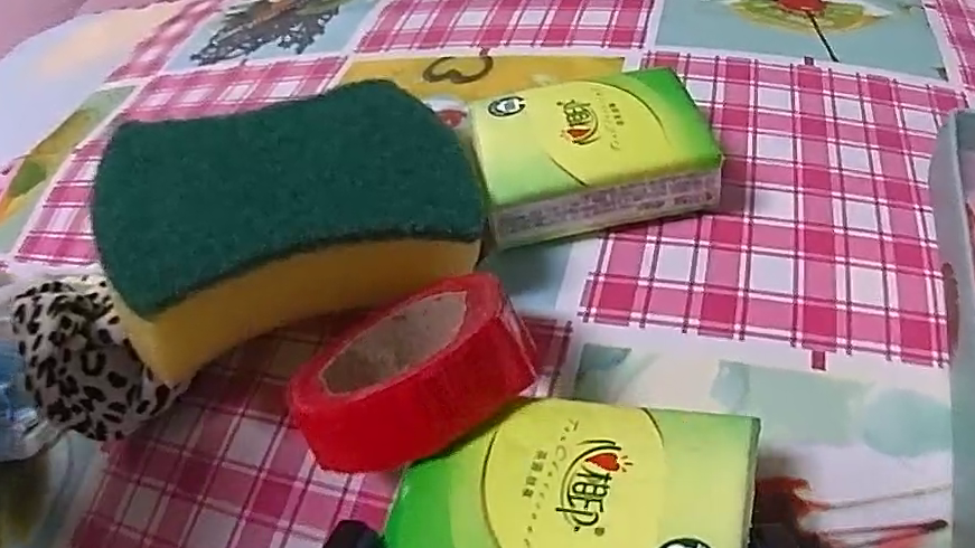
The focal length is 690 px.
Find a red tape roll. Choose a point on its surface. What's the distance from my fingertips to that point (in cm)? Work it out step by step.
Where the fingertips would meet: pixel (558, 541), depth ≈ 12.9 cm
Red tape roll: pixel (418, 370), depth ≈ 12.1 cm
Ahead = object depth − fingertip depth = 12.1 − 12.9 = -0.8 cm
Right of the fingertips ≈ -2.5 cm
Down from the fingertips ≈ -3.3 cm
Straight-line distance = √(ahead² + right² + down²) = √((-0.8)² + (-2.5)² + (-3.3)²) = 4.2 cm
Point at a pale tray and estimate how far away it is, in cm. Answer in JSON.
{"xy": [949, 236], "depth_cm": 15.3}
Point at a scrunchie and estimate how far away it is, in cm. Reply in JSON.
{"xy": [82, 359], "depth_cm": 15.0}
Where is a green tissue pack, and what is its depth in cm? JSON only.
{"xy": [586, 516], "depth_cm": 11.1}
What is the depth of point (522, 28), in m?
0.257
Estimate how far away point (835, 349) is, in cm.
16.1
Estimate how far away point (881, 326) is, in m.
0.162
